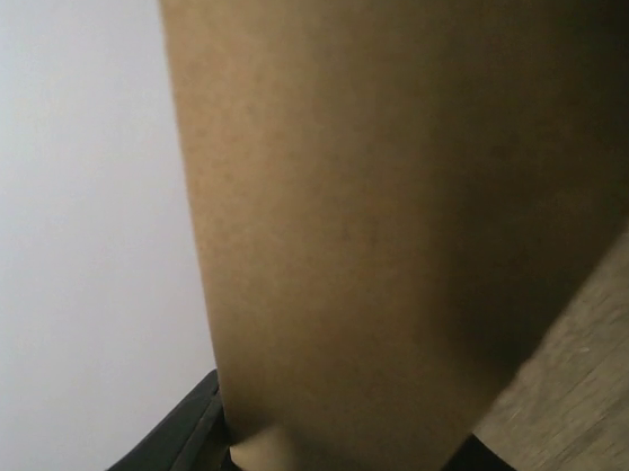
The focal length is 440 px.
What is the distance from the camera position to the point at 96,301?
59.8cm

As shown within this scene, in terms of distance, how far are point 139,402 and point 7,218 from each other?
0.39 meters

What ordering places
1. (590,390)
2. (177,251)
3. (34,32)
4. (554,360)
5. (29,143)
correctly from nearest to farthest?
1. (590,390)
2. (554,360)
3. (34,32)
4. (29,143)
5. (177,251)

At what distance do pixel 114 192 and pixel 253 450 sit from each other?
505mm

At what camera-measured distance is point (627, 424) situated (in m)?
0.23

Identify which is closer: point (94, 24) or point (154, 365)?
point (94, 24)

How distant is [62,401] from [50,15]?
1.881 ft

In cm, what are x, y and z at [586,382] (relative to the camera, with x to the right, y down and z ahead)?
(15.5, 8.4, 25.3)

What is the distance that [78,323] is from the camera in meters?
0.61

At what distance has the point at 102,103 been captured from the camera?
461 mm

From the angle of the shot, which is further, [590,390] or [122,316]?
[122,316]

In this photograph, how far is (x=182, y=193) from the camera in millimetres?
543

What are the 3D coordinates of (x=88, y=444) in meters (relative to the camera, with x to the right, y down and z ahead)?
(-0.400, 0.370, 0.760)

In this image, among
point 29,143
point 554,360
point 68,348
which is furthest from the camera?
point 68,348

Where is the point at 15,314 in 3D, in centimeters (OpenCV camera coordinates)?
(-40.4, 10.7, 57.6)

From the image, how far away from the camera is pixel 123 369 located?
0.68 m

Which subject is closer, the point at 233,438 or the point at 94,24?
the point at 233,438

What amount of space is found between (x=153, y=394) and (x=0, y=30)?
22.41 inches

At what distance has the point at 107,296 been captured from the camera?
23.57 inches

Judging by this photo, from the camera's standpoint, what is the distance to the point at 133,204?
0.54 meters

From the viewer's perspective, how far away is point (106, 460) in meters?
0.80

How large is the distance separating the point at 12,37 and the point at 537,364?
0.53 metres

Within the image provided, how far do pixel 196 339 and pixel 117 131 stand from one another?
0.35 metres
